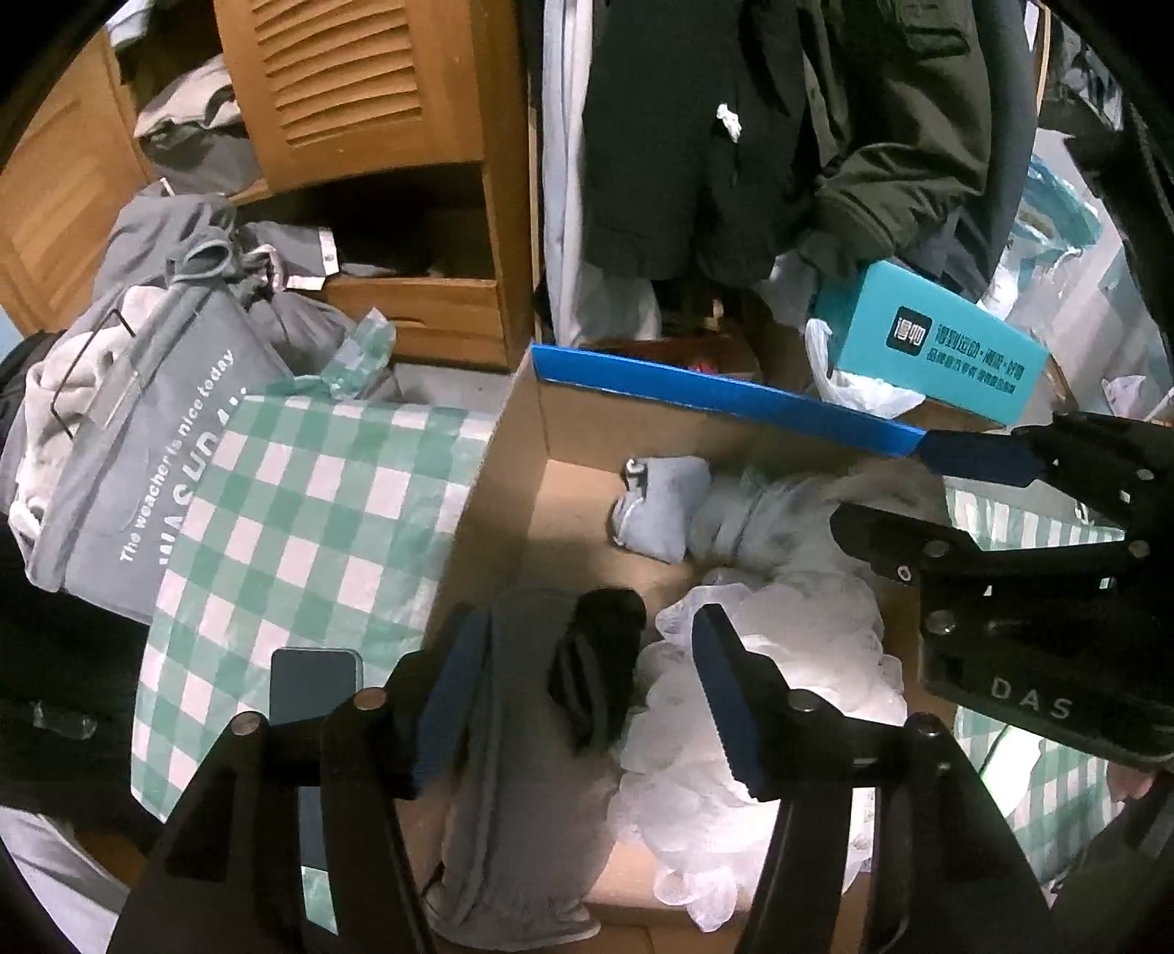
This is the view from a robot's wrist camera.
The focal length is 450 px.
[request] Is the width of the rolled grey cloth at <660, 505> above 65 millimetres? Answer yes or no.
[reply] No
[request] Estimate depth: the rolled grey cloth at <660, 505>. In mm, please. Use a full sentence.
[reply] The image puts the rolled grey cloth at <660, 505> at a depth of 251 millimetres.
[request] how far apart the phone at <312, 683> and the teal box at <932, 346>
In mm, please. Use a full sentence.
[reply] The Euclidean distance from the phone to the teal box at <932, 346> measures 670 millimetres.
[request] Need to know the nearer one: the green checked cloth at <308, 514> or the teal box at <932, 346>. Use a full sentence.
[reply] Looking at the green checked cloth at <308, 514> and the teal box at <932, 346>, what sits nearer the lens is the green checked cloth.
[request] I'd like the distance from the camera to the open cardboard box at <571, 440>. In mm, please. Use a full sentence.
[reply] The open cardboard box at <571, 440> is at a depth of 284 millimetres.
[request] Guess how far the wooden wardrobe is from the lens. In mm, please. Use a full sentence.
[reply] In this image, the depth of the wooden wardrobe is roughly 813 millimetres.
